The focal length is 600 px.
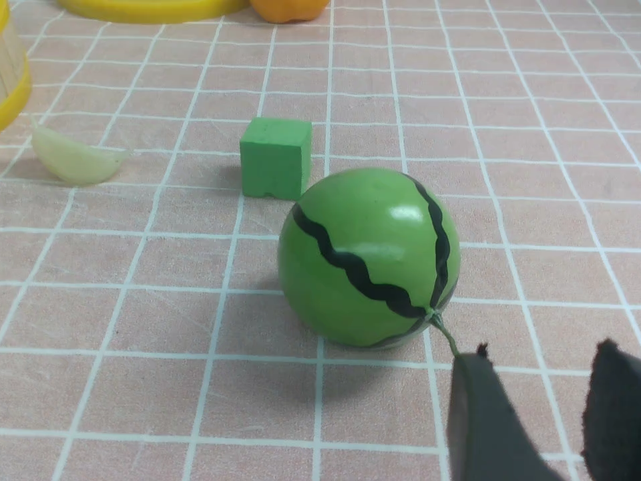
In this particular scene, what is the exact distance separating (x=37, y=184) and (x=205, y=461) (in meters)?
0.211

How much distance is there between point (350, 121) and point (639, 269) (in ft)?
0.657

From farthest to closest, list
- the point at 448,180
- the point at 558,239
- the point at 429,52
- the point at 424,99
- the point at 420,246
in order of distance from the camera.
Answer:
the point at 429,52 → the point at 424,99 → the point at 448,180 → the point at 558,239 → the point at 420,246

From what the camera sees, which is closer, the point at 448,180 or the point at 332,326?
the point at 332,326

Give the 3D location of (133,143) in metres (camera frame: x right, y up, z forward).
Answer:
(-0.120, 0.062, 0.389)

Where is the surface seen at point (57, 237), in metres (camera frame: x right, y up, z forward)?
(-0.141, 0.002, 0.321)

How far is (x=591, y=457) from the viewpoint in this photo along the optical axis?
111mm

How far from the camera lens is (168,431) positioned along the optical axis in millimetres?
238

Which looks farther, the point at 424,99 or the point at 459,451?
the point at 424,99

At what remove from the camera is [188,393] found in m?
0.251

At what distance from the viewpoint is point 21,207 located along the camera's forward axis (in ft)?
1.110

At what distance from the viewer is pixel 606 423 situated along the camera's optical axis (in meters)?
0.103

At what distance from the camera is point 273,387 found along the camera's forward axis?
255 mm

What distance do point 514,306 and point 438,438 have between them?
86 millimetres

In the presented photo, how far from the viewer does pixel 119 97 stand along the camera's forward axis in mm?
431

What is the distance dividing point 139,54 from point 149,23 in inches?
2.23

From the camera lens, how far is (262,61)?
0.482 m
